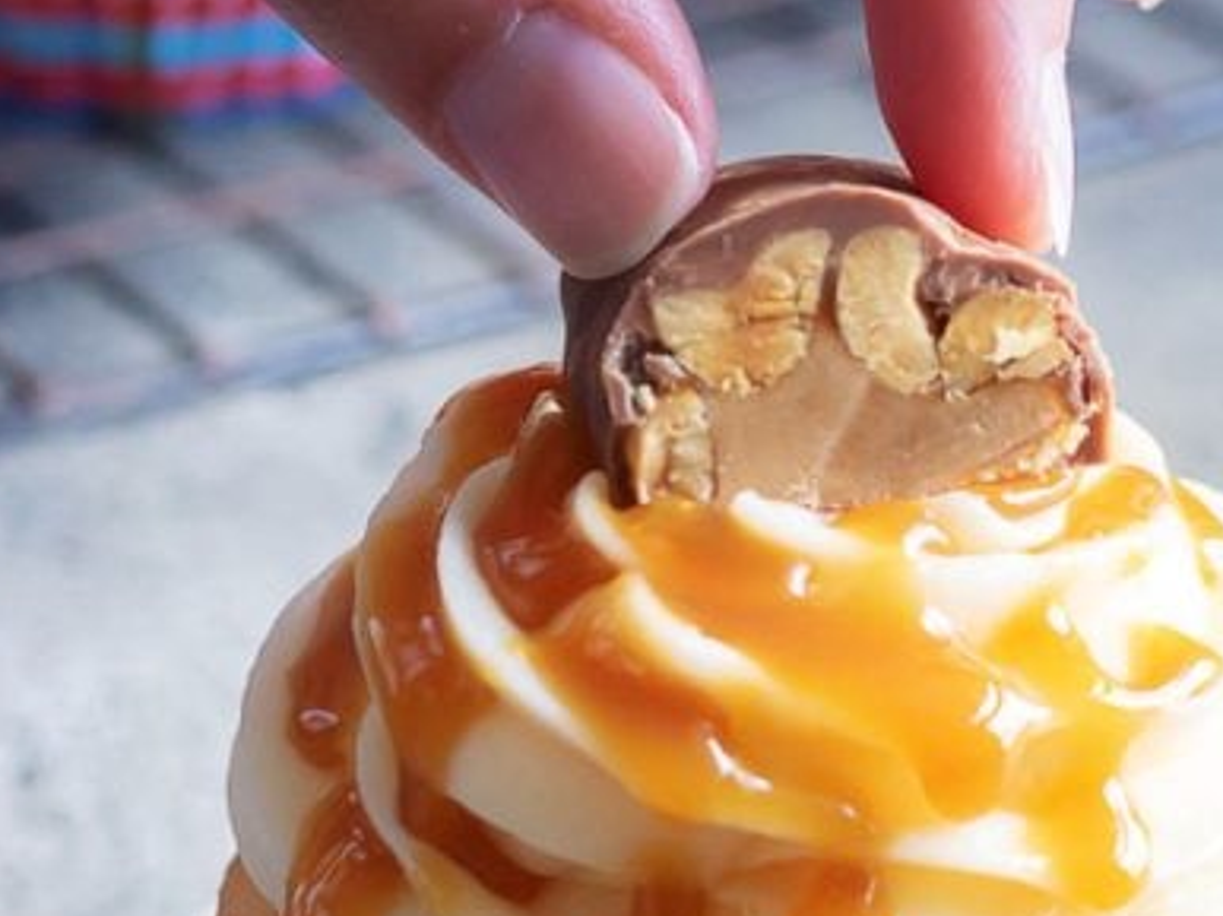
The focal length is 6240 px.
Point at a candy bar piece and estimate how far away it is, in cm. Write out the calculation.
Position in the image: (831, 347)
Endpoints: (565, 340), (1104, 366)
Size in pixels = √((1104 - 565)² + (366 - 340)²) = 540 px
True size ≈ 3.2 cm
Distance = focal length × true size / size in pixels = 6240 × 3.2 / 540 = 37.0 cm
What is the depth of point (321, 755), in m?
0.38
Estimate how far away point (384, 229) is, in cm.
58.9
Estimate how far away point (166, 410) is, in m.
0.55
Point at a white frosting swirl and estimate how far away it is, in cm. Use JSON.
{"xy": [828, 778], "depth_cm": 36.4}
